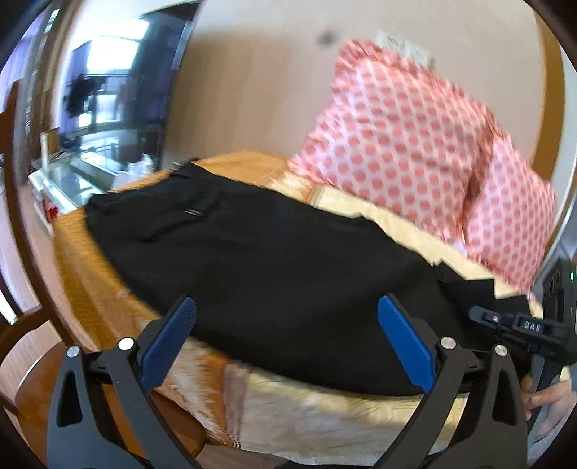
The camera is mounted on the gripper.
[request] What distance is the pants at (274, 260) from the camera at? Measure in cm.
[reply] ~19.4 centimetres
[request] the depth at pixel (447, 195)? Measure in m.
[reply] ~0.449 metres
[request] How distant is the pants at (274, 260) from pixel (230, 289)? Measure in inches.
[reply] ~2.2 inches
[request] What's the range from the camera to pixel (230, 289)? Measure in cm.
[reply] ~15.0 centimetres
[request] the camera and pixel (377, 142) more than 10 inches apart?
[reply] Yep
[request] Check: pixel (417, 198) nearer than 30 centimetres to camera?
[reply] Nope
